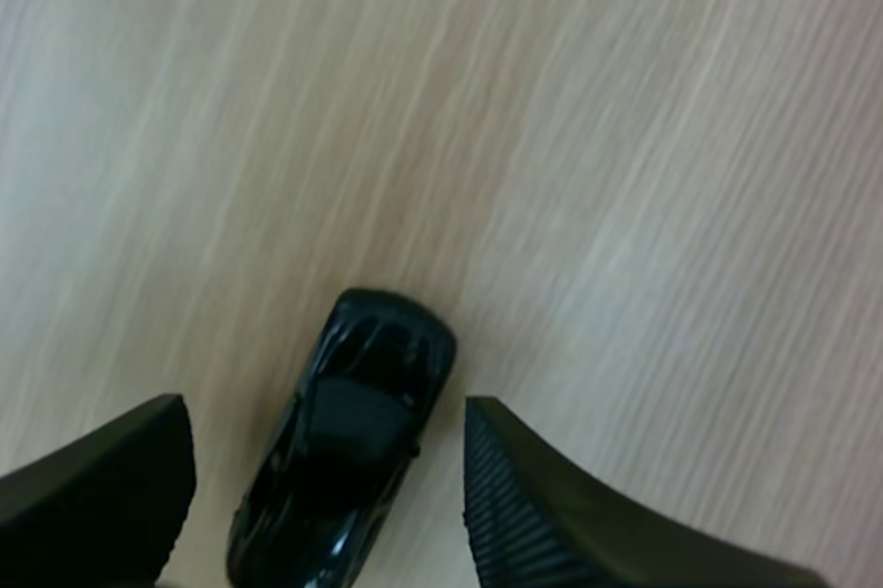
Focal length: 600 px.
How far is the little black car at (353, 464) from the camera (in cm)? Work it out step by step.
Physical size ≈ 2.7 cm
Edges: (278, 429), (399, 486)
Size in the image = √((399 − 278)² + (486 − 429)²) = 134 px
Distance = focal length × physical size / size in the image = 600 × 2.7 / 134 = 12.1 cm
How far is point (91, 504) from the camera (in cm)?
8.5
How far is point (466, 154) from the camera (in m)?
0.130
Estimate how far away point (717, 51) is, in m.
0.129
